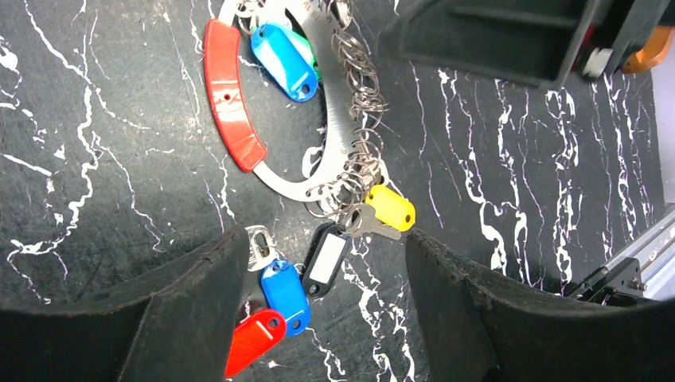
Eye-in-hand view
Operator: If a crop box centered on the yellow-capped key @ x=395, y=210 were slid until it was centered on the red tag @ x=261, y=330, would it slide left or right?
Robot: Left
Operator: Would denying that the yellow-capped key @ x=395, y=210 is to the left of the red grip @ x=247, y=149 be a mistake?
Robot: No
